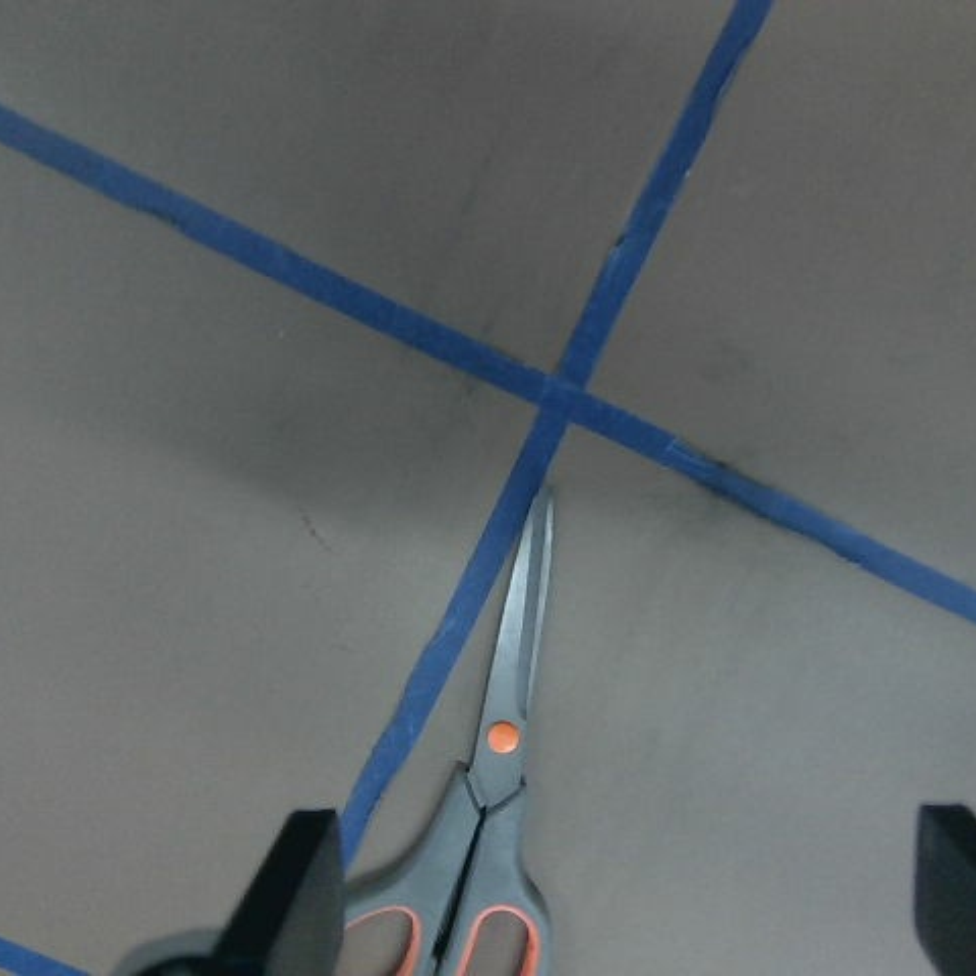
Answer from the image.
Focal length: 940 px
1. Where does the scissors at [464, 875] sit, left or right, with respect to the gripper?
Left.
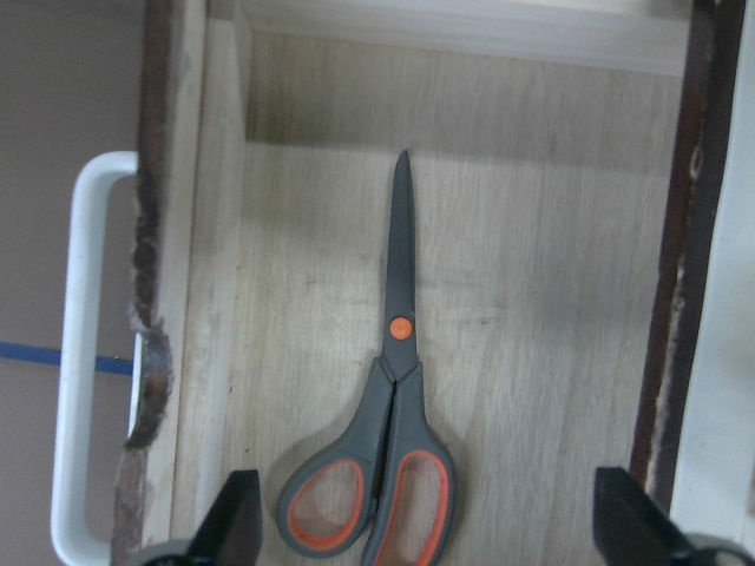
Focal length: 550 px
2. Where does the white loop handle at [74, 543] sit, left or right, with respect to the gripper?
Left.
